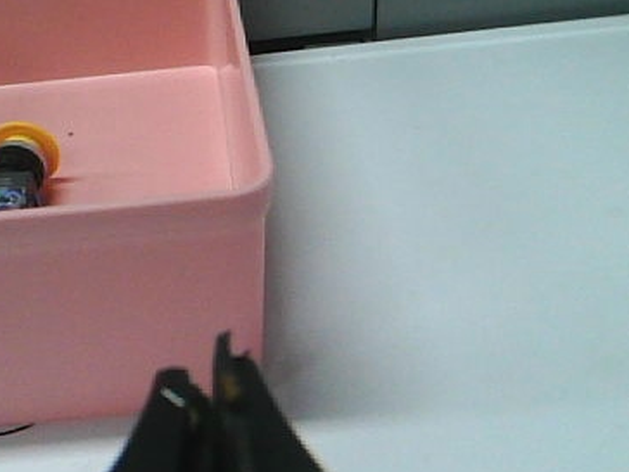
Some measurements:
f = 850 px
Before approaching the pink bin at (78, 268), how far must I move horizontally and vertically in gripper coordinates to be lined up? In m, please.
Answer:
Left by 0.041 meters, then down by 0.047 meters
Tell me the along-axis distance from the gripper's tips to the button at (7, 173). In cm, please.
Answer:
Roughly 29.5 centimeters
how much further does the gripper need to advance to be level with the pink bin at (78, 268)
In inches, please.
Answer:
Roughly 6.0 inches
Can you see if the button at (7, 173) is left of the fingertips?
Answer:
Yes
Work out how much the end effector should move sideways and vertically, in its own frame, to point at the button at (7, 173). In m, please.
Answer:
Left by 0.096 meters, then down by 0.064 meters
